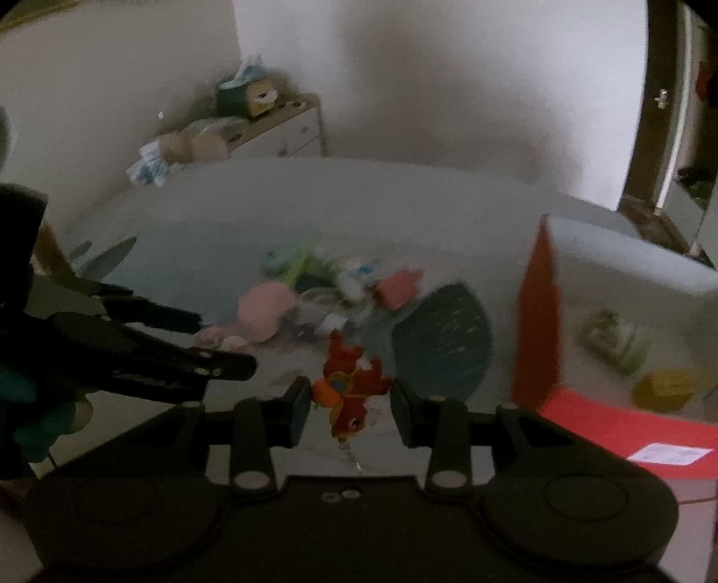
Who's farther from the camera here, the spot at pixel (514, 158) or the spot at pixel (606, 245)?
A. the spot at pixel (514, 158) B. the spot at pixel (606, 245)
A
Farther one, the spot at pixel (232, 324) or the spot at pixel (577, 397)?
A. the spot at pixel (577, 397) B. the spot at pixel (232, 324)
B
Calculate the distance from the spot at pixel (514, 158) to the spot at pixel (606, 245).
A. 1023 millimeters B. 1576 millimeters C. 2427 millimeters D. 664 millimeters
A
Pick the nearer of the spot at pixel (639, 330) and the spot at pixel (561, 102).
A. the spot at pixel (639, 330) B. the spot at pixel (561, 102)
A
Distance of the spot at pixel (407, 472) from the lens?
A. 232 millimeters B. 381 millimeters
A
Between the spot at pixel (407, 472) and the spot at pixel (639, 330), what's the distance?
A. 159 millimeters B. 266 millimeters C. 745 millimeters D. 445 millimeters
B
